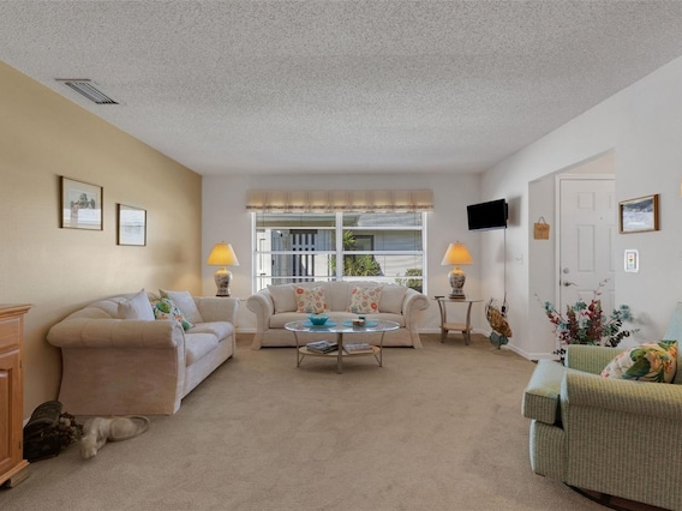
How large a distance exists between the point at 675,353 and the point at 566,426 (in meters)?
0.67

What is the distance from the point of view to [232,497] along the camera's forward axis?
2.08 m

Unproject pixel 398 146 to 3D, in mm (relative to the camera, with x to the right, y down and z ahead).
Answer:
(675, -1285, 4937)

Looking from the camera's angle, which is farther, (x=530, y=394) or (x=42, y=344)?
(x=42, y=344)

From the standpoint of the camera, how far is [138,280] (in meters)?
4.60

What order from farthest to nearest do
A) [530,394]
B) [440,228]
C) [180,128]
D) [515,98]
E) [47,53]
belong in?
[440,228] → [180,128] → [515,98] → [47,53] → [530,394]

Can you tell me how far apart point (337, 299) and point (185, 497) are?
4049 mm

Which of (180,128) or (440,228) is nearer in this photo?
(180,128)

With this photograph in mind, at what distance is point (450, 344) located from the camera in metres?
5.64

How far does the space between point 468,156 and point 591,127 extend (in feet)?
6.00

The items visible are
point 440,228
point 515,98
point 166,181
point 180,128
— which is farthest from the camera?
point 440,228

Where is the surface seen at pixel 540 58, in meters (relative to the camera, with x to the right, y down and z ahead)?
(1.31, -1.30, 2.75)

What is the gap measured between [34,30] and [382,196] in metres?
4.77

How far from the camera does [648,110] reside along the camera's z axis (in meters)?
3.01

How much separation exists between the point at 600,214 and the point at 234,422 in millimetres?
4538

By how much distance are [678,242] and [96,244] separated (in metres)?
4.61

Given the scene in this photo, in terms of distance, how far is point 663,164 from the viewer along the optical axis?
2.88 meters

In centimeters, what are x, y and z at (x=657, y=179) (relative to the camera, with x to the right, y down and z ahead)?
(221, -53, 293)

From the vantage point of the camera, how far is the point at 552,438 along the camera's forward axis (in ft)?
6.90

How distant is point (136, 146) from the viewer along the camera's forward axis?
4.53 meters

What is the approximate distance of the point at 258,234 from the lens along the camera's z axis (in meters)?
6.72

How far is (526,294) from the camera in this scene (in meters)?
4.87

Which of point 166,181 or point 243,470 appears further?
point 166,181
